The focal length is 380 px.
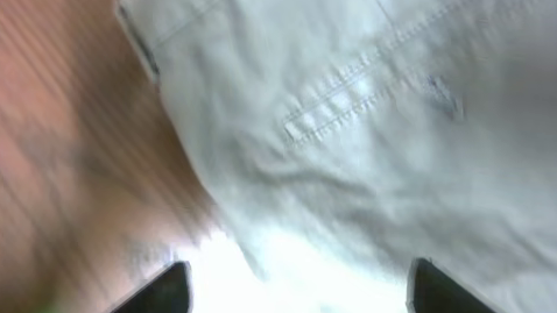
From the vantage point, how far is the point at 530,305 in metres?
0.17

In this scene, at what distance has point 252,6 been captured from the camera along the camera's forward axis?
0.636 ft

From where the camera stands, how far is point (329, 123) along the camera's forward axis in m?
0.19

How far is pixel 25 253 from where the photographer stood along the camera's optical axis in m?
0.27

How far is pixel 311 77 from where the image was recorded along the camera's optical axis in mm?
189

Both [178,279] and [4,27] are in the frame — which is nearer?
[178,279]

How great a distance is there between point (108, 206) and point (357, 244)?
0.15 m

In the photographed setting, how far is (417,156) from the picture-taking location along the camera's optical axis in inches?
7.06

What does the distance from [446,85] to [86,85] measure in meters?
0.20

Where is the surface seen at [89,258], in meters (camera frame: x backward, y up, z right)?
(-0.250, -0.066, -0.122)

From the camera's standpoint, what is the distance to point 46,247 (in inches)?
10.23

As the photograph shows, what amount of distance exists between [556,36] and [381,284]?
141 mm

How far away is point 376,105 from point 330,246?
7.7cm

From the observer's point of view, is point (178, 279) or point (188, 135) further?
point (188, 135)

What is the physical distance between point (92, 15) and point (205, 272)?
0.16 metres

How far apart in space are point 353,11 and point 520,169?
0.11m

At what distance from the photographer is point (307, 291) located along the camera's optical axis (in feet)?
0.68

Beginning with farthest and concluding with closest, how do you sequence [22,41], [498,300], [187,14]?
[22,41] → [187,14] → [498,300]

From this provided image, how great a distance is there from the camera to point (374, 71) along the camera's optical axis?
180 millimetres

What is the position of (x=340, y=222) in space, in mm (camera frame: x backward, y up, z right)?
(-195, -34, 33)

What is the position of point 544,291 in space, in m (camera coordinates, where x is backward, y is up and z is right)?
(-0.169, -0.063, 0.124)

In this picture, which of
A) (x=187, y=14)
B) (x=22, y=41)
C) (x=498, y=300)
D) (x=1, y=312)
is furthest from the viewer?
(x=1, y=312)

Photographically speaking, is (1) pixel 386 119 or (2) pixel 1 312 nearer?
(1) pixel 386 119
